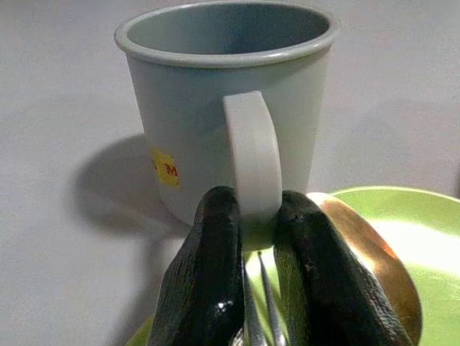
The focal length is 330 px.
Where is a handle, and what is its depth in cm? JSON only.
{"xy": [256, 161], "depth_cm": 8.4}
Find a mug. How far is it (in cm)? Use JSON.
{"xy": [227, 74], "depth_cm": 10.0}
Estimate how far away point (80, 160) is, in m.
0.186
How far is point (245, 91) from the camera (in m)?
0.105
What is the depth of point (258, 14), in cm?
16.5
